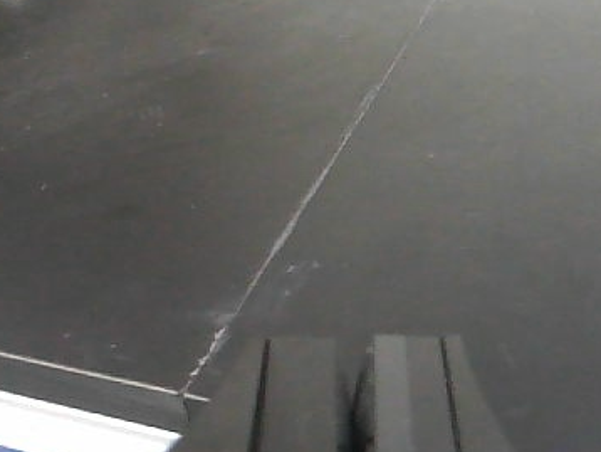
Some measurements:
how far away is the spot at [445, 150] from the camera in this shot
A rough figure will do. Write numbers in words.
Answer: sixteen inches
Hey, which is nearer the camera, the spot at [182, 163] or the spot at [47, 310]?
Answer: the spot at [47, 310]
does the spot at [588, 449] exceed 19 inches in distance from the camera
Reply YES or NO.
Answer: NO
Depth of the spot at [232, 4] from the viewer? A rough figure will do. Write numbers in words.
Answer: twenty-four inches
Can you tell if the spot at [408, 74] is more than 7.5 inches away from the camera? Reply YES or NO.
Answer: YES
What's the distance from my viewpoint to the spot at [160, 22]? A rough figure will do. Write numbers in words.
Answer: twenty-three inches
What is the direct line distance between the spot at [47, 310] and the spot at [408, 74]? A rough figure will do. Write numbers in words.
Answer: nine inches
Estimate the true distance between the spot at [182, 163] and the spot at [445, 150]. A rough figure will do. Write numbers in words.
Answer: five inches
